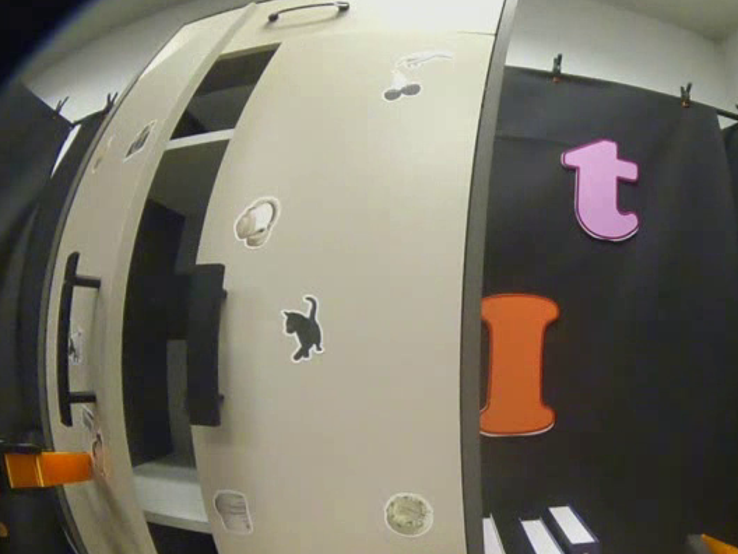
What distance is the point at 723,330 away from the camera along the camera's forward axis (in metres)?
0.76

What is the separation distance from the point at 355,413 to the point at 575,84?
3.477 feet

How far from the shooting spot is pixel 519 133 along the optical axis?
0.95 metres

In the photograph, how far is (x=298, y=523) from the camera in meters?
0.36

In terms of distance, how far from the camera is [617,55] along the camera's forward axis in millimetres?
1197

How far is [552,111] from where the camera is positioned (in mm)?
963

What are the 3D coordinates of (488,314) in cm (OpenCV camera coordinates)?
(23.3, 8.2, 83.8)

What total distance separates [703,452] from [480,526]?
2.454 feet

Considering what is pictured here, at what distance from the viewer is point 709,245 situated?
0.82 m

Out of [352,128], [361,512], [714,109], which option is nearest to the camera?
[361,512]

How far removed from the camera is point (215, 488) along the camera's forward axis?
1.220ft

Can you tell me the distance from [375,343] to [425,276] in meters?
0.08

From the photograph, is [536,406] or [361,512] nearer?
[361,512]

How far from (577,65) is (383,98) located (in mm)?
1100

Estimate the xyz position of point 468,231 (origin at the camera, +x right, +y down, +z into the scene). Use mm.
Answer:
(88, -47, 396)

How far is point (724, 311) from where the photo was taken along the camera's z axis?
774 millimetres

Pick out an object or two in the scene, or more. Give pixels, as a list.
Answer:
- cabinet (345,6)

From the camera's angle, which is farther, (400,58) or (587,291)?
(587,291)
